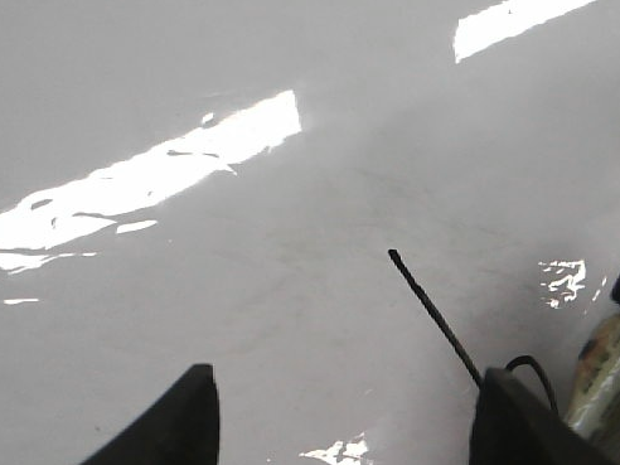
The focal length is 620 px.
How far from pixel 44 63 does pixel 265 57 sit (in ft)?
0.308

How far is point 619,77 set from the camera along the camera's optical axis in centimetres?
36.4

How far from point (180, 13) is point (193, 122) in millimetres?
58

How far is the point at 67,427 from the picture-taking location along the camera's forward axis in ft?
0.691

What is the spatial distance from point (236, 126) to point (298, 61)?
2.01 inches

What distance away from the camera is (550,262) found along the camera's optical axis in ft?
0.961

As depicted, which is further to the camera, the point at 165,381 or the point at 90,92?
the point at 90,92

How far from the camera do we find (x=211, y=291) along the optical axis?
24.2 cm

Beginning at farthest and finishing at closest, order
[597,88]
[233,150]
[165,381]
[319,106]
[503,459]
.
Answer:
1. [597,88]
2. [319,106]
3. [233,150]
4. [165,381]
5. [503,459]

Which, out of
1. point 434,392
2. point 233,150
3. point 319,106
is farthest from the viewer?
point 319,106

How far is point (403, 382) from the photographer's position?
24.8cm

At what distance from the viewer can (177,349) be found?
230 millimetres

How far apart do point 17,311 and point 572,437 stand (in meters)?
0.192

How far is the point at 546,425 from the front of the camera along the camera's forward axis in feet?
0.292

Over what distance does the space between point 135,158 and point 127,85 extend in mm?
35

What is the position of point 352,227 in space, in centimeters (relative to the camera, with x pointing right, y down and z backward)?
(1.9, -0.2, -27.2)

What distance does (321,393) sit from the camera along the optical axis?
0.779ft

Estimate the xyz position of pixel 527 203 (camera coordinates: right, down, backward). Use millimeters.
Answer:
(108, -14, -304)

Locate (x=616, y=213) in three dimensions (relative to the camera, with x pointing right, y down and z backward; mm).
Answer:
(160, -10, -317)

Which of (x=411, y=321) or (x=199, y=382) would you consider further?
(x=411, y=321)

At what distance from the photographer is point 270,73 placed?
29.3 cm

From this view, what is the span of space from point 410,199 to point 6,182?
165mm

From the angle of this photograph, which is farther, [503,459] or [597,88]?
[597,88]
